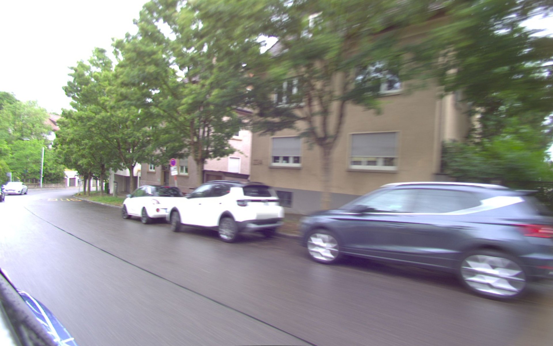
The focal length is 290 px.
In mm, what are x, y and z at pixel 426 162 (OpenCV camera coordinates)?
(5500, -335, 10248)

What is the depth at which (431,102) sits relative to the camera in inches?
401

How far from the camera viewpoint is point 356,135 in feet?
39.6

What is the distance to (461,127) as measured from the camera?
13.4 metres

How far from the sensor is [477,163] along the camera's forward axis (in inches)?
383

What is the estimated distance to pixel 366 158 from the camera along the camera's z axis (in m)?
11.8

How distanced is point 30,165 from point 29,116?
1875 centimetres

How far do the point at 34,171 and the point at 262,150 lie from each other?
226 feet

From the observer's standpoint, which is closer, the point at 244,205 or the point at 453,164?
the point at 244,205

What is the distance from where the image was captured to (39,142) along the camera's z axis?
72864 millimetres

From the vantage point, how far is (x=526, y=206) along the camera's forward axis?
12.2ft

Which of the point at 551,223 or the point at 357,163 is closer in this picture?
the point at 551,223

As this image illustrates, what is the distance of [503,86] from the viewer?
7.15 metres

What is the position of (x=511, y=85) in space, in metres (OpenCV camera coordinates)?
(6.03, -2.11, 7.24)

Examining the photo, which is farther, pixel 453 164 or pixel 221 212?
pixel 453 164

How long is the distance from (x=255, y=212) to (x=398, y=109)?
23.6ft

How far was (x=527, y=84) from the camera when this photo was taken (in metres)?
7.89

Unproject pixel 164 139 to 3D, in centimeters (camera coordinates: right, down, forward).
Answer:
(-637, -190, 1704)

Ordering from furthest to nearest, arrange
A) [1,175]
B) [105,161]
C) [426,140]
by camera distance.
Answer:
[1,175], [105,161], [426,140]

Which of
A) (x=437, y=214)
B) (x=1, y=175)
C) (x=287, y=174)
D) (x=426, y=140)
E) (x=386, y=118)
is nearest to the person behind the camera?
(x=437, y=214)

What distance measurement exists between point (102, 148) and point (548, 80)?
24062 mm

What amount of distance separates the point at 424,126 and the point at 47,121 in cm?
9089

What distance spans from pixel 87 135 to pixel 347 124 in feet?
56.3
